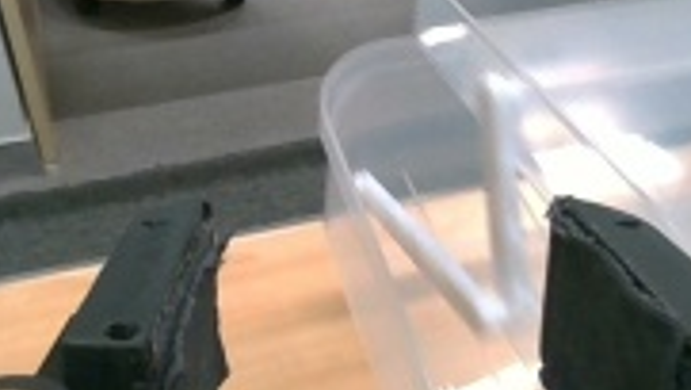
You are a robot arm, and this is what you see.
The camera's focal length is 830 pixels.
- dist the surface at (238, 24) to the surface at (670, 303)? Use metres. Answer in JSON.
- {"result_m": 1.81}
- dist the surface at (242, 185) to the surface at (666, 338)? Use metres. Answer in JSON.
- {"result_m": 1.35}
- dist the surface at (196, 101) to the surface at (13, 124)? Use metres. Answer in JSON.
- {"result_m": 0.36}
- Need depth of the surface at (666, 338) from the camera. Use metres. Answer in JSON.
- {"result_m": 0.08}
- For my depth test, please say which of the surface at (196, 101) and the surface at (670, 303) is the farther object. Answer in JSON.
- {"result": "surface at (196, 101)"}
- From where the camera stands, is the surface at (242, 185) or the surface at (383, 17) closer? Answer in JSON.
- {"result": "surface at (242, 185)"}
